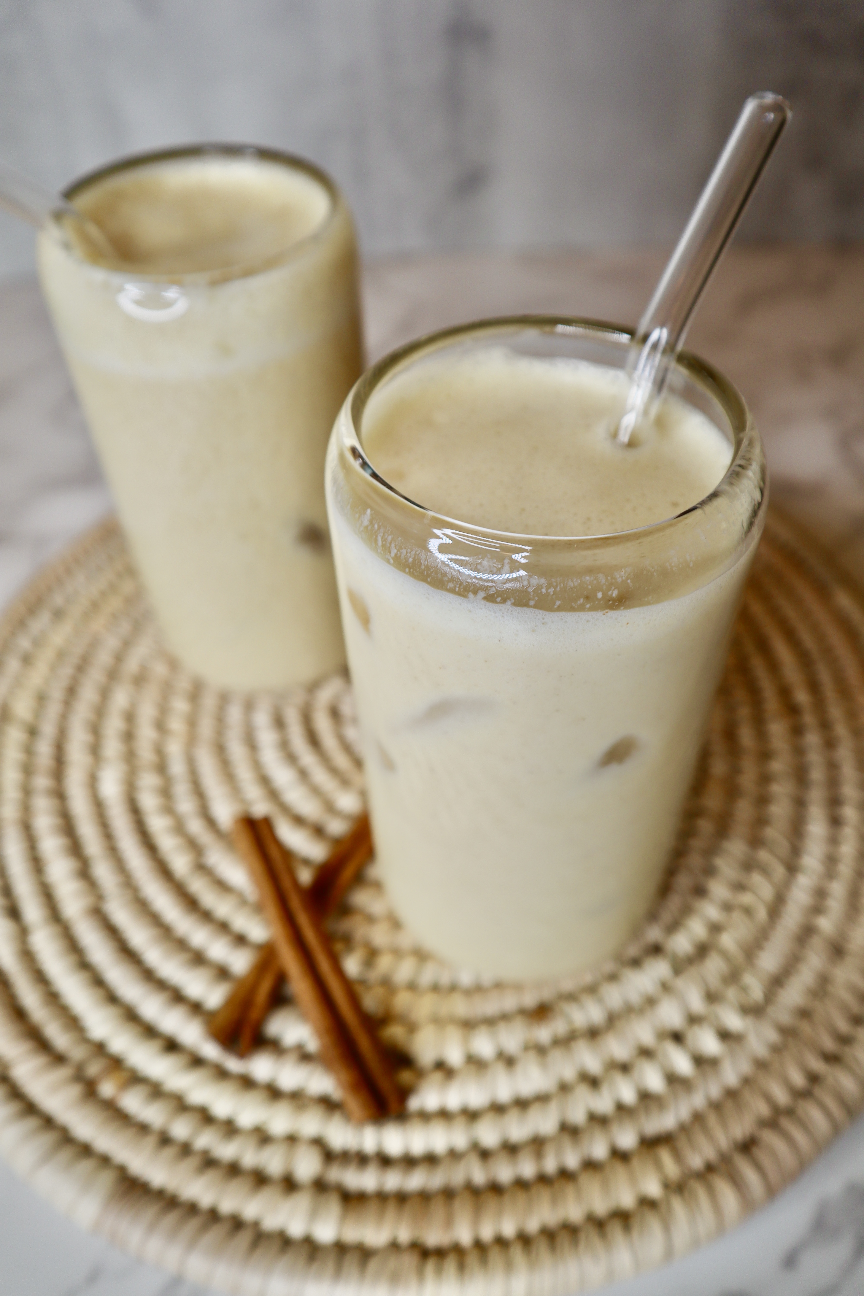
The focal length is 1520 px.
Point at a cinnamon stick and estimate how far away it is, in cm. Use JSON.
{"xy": [319, 977], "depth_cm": 31.3}
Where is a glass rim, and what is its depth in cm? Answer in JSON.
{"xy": [551, 327], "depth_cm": 28.8}
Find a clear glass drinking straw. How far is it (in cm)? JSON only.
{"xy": [698, 254], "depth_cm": 27.3}
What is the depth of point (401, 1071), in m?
0.30
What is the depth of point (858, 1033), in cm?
30.5
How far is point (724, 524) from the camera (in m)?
0.25
